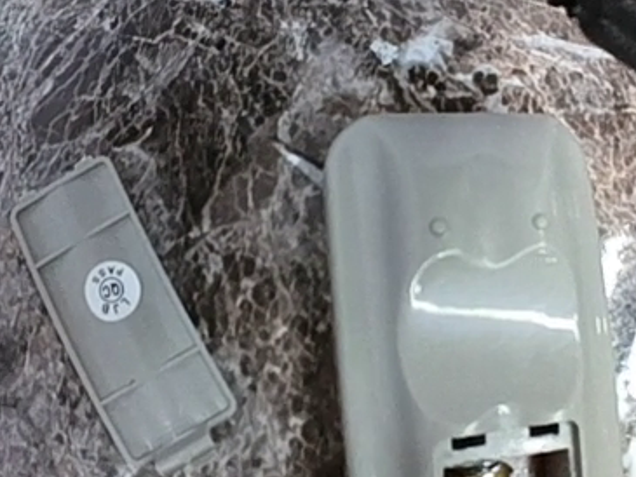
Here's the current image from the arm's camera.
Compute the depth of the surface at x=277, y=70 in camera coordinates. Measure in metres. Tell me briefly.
The z-distance from the camera to the surface at x=277, y=70 is 0.120m.
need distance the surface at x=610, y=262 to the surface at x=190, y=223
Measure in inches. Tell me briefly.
The surface at x=610, y=262 and the surface at x=190, y=223 sit about 3.4in from each other.
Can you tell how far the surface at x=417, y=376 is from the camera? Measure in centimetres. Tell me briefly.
The surface at x=417, y=376 has a depth from the camera of 8.8cm.
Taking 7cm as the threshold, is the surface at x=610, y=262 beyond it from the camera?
Yes
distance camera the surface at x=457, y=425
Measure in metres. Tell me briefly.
From the lens, the surface at x=457, y=425 is about 0.086m away.
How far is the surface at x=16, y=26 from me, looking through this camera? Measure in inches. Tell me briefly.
The surface at x=16, y=26 appears at a camera distance of 4.8in.
